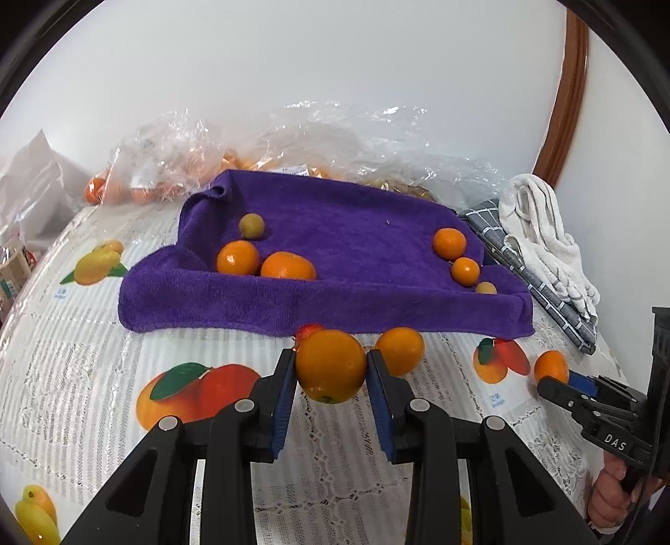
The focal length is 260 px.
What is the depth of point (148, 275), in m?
0.135
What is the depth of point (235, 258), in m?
0.175
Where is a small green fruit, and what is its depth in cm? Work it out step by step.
Location: (251, 225)
Opposite edges: (238, 226), (265, 226)
Span in pixels = 265 - 238 = 27 px
Actual span ≈ 2.5 cm
Depth = focal length × actual span / span in pixels = 260 × 2.5 / 27 = 24.1 cm
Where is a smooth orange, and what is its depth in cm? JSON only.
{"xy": [331, 365], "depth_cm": 10.3}
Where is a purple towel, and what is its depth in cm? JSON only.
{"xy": [335, 251], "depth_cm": 25.2}
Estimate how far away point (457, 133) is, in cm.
40.9
